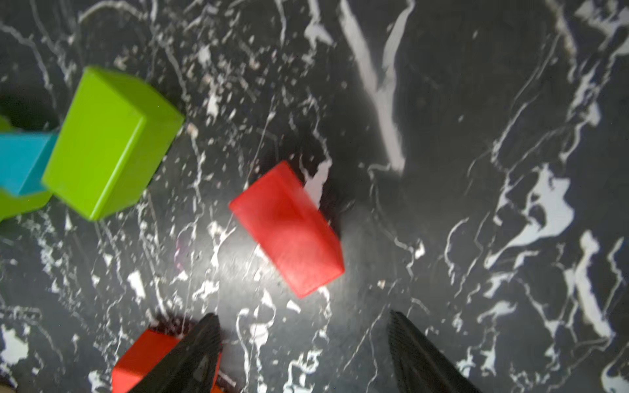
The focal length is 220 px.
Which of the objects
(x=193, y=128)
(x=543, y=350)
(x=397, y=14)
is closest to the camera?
(x=397, y=14)

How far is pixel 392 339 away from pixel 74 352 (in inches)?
10.04

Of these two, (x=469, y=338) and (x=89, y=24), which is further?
(x=469, y=338)

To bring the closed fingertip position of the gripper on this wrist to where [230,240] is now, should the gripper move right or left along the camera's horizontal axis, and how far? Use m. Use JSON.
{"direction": "left", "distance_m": 0.050}

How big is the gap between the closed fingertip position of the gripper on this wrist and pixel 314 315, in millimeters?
61

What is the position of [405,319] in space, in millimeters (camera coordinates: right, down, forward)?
(36, 41, 80)

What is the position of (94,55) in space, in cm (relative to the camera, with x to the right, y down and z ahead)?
(-11.3, -7.1, 11.7)

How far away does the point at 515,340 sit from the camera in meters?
0.144

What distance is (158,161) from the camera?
0.409 ft

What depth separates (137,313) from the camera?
164 millimetres

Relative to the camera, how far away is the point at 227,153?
0.125 m

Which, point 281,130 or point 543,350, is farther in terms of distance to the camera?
point 543,350

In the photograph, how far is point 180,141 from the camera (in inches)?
4.93

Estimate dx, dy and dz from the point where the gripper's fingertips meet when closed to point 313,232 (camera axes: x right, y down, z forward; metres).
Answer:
(0.002, -0.036, 0.007)

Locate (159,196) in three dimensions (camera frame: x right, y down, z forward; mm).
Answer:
(-91, -1, 136)

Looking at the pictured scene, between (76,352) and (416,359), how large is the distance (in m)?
0.262

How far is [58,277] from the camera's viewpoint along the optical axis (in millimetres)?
160

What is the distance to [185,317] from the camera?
0.161m

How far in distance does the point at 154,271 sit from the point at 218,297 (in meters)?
0.047

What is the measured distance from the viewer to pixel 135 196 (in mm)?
129

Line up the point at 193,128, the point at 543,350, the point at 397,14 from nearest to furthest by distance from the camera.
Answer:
the point at 397,14, the point at 193,128, the point at 543,350

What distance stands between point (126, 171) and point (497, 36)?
183 mm

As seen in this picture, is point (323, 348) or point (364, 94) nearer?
point (364, 94)

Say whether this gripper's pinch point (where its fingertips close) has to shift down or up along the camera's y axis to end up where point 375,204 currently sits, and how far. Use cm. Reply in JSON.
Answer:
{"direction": "up", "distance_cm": 4.7}

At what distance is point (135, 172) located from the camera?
0.370 feet

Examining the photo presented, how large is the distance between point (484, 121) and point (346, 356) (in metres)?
0.163

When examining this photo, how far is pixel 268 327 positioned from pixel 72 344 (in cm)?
16.6
